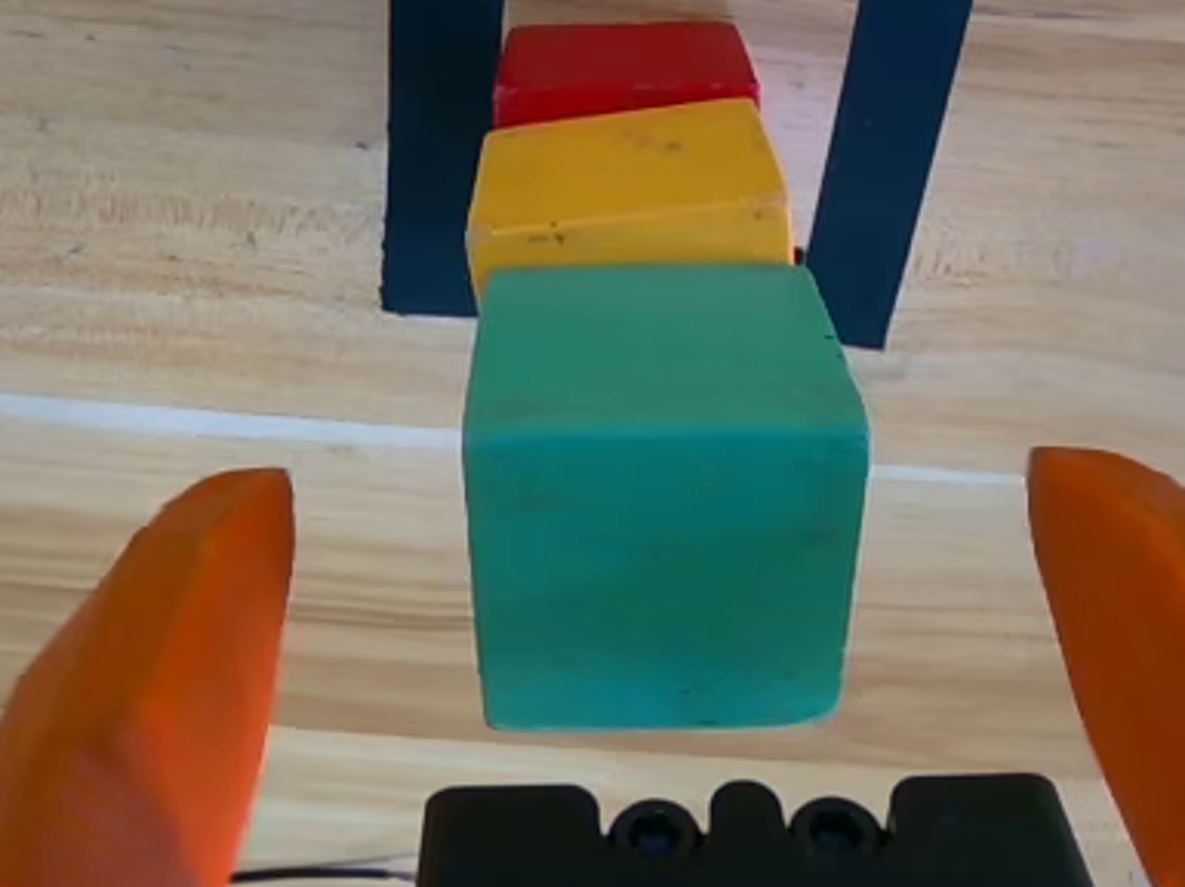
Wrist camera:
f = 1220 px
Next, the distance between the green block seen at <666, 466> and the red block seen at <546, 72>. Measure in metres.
Around 0.092 metres

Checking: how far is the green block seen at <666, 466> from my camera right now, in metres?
Around 0.119 metres

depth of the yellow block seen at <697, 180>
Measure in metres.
Around 0.154 metres

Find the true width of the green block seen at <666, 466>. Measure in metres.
Around 0.039 metres

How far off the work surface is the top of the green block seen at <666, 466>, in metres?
Around 0.123 metres

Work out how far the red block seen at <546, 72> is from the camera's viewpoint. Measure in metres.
Around 0.188 metres

